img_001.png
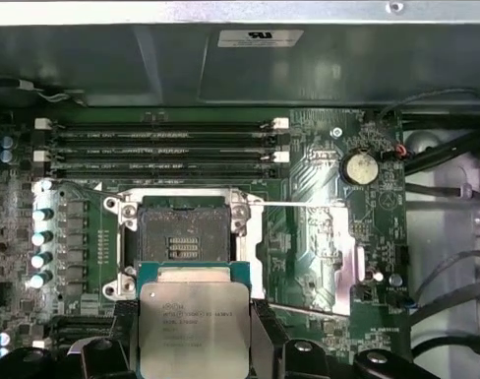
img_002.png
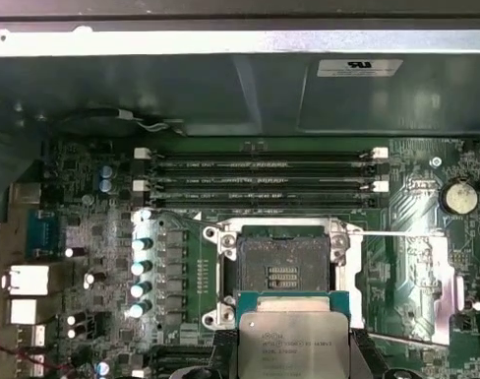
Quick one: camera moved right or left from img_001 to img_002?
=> left
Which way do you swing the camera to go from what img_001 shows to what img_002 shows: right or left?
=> left
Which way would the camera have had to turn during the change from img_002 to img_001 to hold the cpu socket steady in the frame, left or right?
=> left
